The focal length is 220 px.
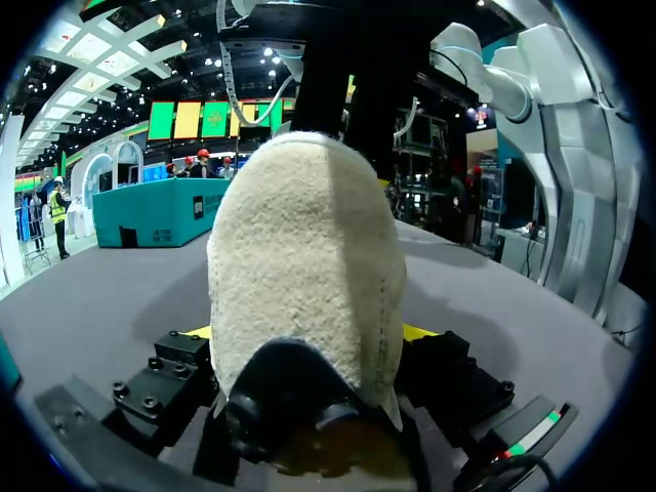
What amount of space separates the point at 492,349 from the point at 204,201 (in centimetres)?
60.2

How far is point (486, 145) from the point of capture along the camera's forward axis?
2.072 metres

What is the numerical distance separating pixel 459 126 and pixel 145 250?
3.604 m

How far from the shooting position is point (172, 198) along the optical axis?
34.9 centimetres

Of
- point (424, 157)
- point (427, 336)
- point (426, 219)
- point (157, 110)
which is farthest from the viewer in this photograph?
point (157, 110)

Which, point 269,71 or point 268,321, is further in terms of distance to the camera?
point 269,71

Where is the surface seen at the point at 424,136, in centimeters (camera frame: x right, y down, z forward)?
(136.6, -139.4, 233.3)

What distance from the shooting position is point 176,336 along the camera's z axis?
0.070 meters

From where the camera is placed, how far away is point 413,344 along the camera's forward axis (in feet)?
0.240

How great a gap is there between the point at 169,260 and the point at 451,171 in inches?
121.67

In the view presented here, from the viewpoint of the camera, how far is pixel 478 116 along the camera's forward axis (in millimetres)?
2225

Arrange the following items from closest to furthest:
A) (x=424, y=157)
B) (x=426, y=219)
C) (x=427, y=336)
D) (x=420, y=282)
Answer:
(x=427, y=336) → (x=420, y=282) → (x=424, y=157) → (x=426, y=219)

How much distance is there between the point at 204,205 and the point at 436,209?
2908 mm

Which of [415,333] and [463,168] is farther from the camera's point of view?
[463,168]

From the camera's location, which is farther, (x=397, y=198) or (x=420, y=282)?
(x=397, y=198)

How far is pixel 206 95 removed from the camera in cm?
379.9

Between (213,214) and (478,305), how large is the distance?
62.1 cm

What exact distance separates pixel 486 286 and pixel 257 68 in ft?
19.594

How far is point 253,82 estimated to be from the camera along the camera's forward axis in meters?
4.128

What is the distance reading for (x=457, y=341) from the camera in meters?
0.067

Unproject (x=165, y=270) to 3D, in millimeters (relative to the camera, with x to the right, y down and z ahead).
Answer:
(-233, 39, 266)

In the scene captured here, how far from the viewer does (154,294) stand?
195 millimetres

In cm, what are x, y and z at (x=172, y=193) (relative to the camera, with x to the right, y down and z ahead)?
(-28.7, -10.0, 34.6)
